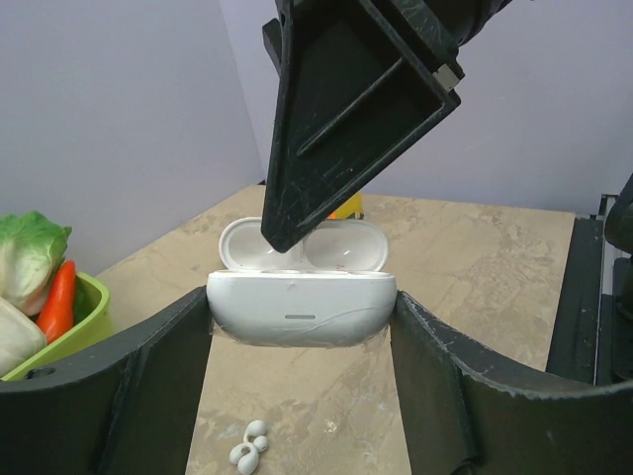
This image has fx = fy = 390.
From the viewpoint of this photo, the spot at <273, 147> is 139mm away.
From the viewpoint of this photo, the spot at <69, 387> is 64mm away.
From the viewpoint of this photo, the spot at <99, 380> is 71mm away.
